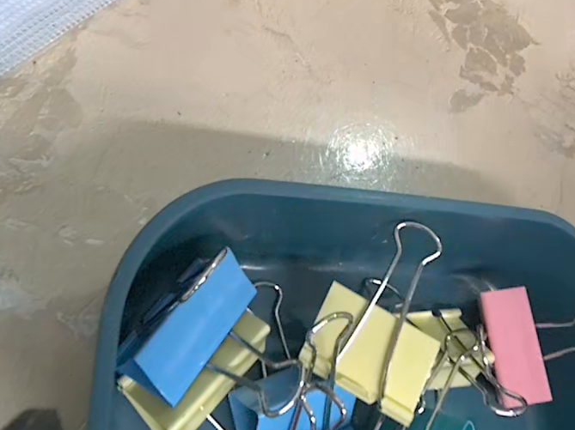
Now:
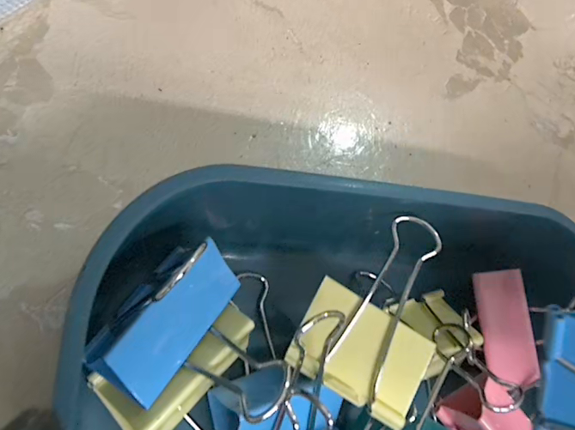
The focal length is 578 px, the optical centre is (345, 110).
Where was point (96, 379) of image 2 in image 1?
[126, 382]
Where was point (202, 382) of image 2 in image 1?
[223, 382]
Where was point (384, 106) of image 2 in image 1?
[390, 122]
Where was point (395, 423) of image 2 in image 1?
[405, 418]
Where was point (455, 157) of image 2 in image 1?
[460, 169]
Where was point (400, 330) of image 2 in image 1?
[406, 329]
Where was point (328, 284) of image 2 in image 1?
[337, 288]
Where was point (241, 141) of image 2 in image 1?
[255, 159]
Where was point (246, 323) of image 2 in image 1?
[262, 327]
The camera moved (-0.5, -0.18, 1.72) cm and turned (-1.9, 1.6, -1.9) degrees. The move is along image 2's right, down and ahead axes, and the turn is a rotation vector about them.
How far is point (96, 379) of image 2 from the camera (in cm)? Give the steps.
In image 1: (126, 382)
Lens distortion: small, but non-square pixels can throw off triangulation
Depth ≈ 18.8 cm
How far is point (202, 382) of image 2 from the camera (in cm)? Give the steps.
In image 1: (223, 382)
Lens distortion: small, but non-square pixels can throw off triangulation
Depth ≈ 20.3 cm
